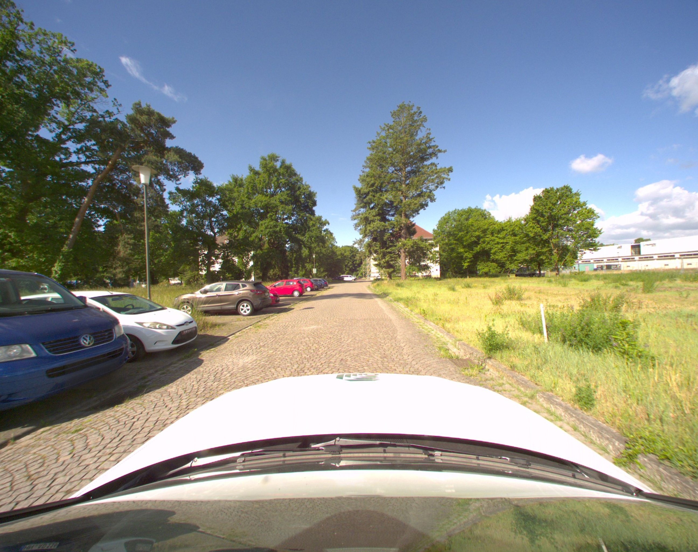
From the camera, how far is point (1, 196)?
2214 cm

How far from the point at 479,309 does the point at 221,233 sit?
4762 centimetres

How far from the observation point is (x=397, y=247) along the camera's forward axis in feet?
133

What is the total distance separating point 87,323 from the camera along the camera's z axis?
3852mm

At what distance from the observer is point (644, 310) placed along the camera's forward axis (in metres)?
8.46

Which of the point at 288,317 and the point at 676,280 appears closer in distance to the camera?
the point at 288,317

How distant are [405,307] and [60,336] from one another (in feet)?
35.4

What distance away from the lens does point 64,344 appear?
3.46 m

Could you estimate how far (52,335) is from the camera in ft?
10.8

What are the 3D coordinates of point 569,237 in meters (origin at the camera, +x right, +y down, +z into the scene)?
(27.42, -4.59, 33.12)

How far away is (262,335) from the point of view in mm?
7431

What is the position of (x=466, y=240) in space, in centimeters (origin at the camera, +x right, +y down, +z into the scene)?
(2031, -613, 4708)

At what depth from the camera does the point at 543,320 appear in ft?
19.2

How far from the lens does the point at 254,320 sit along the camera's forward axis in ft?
35.0

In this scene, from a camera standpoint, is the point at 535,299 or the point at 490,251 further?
the point at 490,251

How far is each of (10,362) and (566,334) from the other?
7914 millimetres

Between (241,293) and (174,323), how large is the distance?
19.3ft

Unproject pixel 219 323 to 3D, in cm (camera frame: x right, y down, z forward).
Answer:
(-514, 184, 1001)

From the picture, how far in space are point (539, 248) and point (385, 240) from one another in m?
21.2

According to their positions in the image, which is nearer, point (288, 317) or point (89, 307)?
point (89, 307)

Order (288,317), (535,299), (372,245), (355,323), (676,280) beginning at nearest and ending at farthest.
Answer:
(355,323), (288,317), (535,299), (676,280), (372,245)

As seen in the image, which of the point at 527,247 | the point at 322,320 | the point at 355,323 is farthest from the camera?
the point at 527,247

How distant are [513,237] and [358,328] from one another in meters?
38.4
